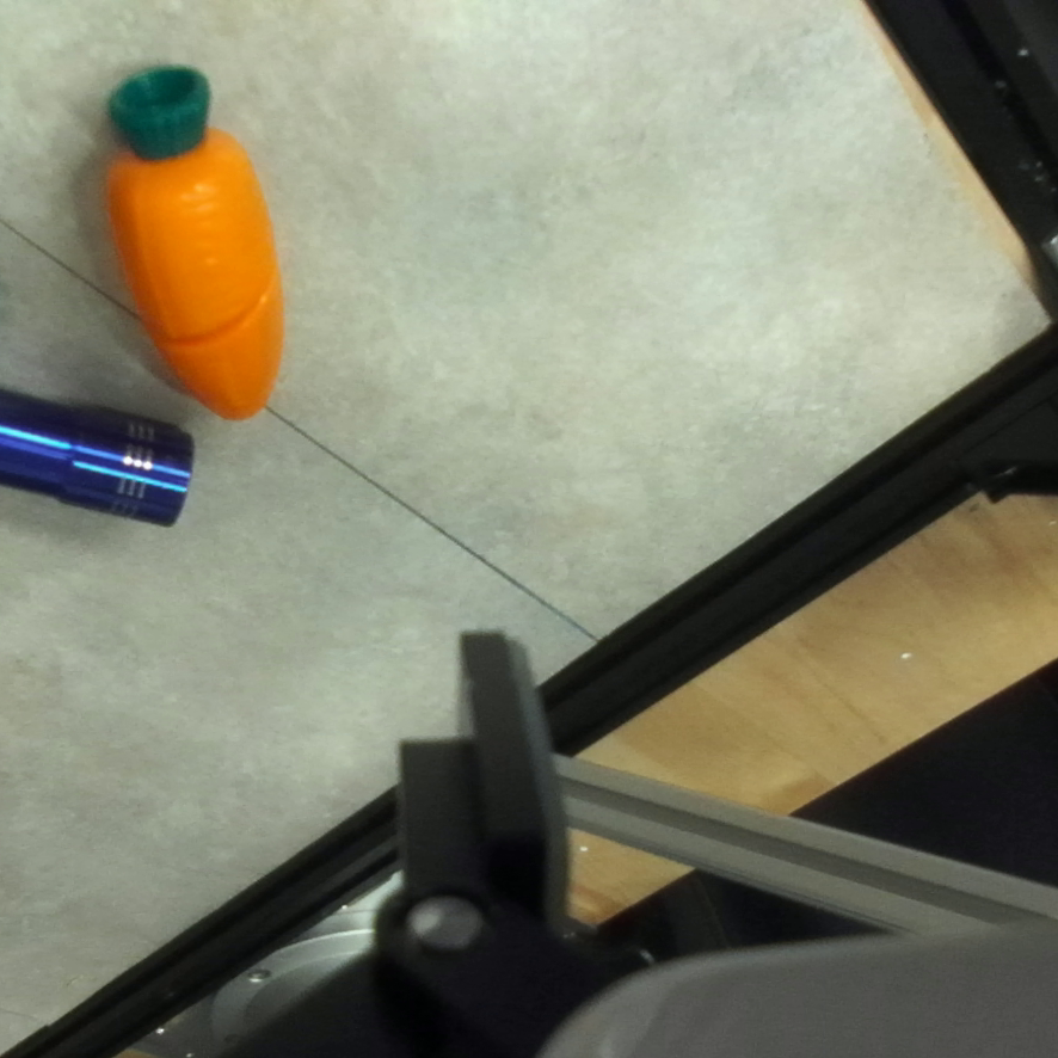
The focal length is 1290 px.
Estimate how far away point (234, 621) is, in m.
0.394
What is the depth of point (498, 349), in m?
0.335
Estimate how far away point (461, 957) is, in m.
0.102
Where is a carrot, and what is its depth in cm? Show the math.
Position in the image: (191, 226)
Opposite edges: (121, 261), (270, 226)
Size in pixels = √((270 − 121)² + (261 − 226)²) = 153 px
Physical size ≈ 3.2 cm
Depth = focal length × physical size / size in pixels = 1290 × 3.2 / 153 = 27.0 cm
